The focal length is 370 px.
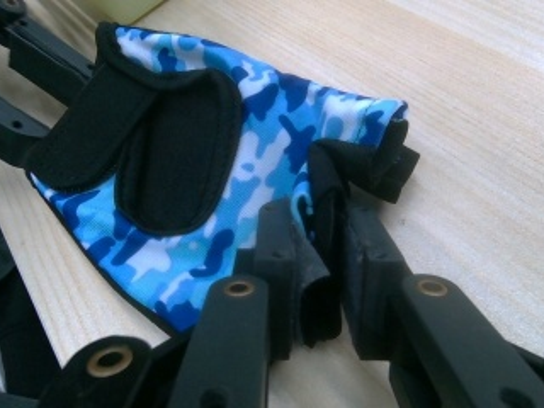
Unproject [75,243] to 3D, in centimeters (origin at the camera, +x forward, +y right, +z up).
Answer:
(14.3, -7.6, -1.5)

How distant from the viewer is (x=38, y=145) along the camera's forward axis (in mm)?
128

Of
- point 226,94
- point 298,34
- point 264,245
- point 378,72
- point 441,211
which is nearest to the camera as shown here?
point 264,245

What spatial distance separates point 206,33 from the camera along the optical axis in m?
0.184

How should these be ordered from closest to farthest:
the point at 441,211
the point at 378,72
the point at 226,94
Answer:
the point at 226,94 < the point at 441,211 < the point at 378,72

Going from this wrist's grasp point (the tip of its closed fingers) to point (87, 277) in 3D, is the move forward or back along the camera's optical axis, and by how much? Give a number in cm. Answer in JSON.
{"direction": "forward", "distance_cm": 2.3}

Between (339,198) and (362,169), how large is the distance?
0.033ft

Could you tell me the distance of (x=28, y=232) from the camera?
0.499 feet

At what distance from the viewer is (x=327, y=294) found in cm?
8.3

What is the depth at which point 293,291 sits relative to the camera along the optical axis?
7.1cm

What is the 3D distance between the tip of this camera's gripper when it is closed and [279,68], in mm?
82

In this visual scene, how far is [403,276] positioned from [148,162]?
0.251 feet

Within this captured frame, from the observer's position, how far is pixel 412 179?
4.91 inches

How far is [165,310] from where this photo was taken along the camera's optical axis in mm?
94

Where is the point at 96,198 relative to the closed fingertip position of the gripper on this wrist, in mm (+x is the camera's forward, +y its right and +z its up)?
(7, -67, 8)

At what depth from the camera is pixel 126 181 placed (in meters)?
0.106

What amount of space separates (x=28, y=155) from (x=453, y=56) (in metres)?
0.163

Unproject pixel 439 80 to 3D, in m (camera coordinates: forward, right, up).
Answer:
(0.140, 0.064, 0.047)

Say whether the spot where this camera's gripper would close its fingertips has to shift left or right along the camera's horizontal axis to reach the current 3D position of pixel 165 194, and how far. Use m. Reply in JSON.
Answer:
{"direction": "left", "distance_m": 0.041}

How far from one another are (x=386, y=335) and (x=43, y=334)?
0.818 ft

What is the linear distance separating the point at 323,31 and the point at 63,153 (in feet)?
0.390

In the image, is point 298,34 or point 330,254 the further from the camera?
point 298,34

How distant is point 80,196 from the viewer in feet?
0.422

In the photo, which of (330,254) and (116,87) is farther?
(116,87)

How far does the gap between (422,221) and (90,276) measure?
11.8cm

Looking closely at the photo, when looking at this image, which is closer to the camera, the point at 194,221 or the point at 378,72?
the point at 194,221

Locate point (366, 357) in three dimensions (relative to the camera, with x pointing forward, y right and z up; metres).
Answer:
(0.072, 0.019, -0.030)
